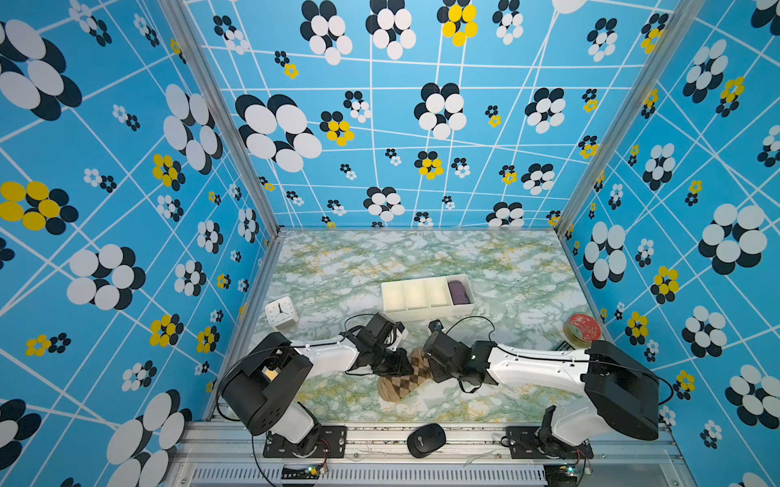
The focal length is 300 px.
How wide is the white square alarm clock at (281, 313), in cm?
9.6
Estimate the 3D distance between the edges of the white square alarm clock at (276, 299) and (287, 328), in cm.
10.6
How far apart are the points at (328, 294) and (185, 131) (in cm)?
60.4
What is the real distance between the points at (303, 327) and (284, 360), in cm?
47.3
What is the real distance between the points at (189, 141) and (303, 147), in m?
0.316
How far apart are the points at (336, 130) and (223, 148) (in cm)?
35.2
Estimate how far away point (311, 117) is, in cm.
91.6
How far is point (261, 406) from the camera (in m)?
0.438
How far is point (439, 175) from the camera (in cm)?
108.2
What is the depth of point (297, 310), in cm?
99.4
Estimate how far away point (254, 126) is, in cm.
93.1
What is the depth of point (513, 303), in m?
1.009
